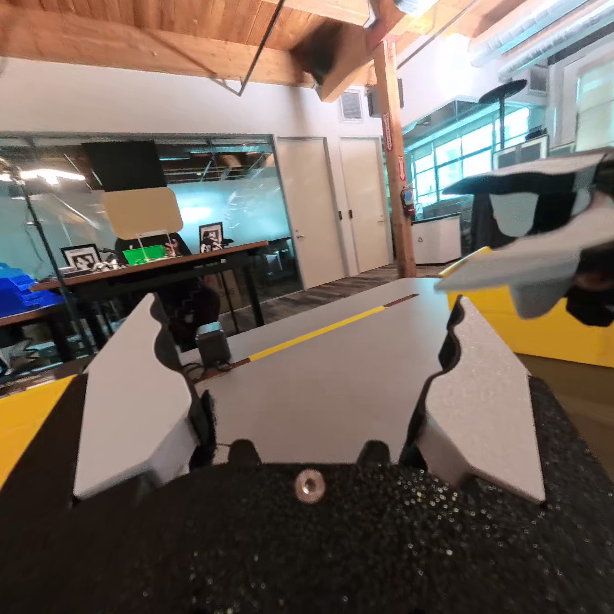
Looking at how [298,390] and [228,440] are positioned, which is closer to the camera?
[228,440]

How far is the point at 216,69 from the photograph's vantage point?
3318mm

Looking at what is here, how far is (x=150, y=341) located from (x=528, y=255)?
0.593 ft

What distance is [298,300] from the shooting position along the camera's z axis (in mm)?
3800

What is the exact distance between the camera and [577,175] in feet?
0.58

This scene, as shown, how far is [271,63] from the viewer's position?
11.927 feet

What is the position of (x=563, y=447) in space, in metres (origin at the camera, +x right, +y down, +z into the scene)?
(0.060, 0.033, 0.060)

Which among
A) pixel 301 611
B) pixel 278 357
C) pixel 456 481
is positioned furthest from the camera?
pixel 278 357

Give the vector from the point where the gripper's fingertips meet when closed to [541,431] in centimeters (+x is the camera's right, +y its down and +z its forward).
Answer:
(5.7, 4.6, -8.9)

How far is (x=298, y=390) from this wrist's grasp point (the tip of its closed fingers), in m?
0.21

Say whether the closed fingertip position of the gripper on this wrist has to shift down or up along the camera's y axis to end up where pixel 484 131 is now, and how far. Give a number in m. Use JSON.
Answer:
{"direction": "up", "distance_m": 3.187}

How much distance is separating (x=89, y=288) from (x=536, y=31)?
568.7 cm

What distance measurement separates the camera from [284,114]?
390.4 cm

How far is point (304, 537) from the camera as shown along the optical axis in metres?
0.04

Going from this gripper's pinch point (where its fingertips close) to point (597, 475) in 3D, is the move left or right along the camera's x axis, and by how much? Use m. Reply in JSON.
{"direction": "right", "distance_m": 0.062}

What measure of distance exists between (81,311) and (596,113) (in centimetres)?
743.8

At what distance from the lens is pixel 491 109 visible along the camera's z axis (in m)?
4.51

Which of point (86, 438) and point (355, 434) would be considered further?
point (355, 434)

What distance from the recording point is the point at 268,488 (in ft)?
0.16

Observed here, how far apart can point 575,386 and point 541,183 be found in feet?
0.62

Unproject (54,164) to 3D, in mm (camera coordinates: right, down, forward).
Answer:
(-2786, -1567, 2839)

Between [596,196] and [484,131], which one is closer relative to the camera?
[596,196]

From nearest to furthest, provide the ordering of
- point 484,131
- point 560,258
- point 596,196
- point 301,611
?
point 301,611 → point 560,258 → point 596,196 → point 484,131

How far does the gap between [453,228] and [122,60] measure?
494.4 centimetres

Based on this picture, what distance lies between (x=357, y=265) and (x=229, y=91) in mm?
3273

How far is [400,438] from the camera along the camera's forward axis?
0.732 ft

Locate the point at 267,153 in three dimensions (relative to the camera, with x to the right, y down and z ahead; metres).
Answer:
(-0.606, -2.361, 3.950)
